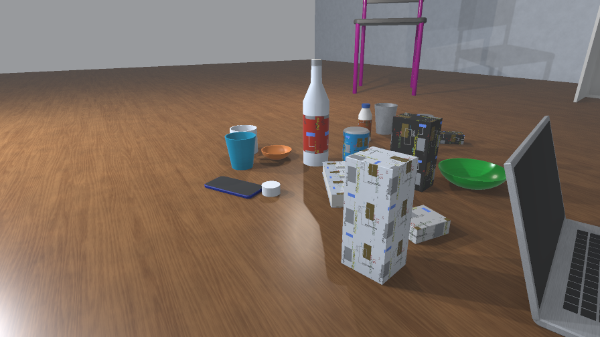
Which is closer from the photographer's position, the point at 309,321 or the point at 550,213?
the point at 309,321

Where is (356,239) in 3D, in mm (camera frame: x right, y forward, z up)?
(89, 544, -111)

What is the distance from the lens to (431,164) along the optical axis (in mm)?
845

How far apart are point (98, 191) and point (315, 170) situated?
22.25 inches

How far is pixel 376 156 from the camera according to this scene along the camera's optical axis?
1.693ft

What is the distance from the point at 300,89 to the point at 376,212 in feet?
6.973

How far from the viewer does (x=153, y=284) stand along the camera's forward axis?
21.17 inches

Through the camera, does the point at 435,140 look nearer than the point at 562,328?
No

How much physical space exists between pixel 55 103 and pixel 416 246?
2265 millimetres

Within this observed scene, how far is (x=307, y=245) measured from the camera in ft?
2.079

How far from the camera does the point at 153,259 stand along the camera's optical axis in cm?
60.0

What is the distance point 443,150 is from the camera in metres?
1.155

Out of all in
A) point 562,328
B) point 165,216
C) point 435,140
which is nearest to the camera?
point 562,328

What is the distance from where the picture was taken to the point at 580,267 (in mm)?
546

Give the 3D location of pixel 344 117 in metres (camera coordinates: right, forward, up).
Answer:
(0.211, 1.636, 0.243)

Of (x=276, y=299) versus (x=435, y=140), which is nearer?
(x=276, y=299)

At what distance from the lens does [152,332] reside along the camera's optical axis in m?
0.450

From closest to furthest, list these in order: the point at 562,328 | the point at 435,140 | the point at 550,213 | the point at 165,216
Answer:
the point at 562,328, the point at 550,213, the point at 165,216, the point at 435,140

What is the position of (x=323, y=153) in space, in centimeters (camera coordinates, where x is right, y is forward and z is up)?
(7.0, 101.3, 4.4)

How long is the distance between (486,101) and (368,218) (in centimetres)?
181.3

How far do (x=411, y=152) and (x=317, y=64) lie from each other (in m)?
0.346

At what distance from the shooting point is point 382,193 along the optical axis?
1.591 ft
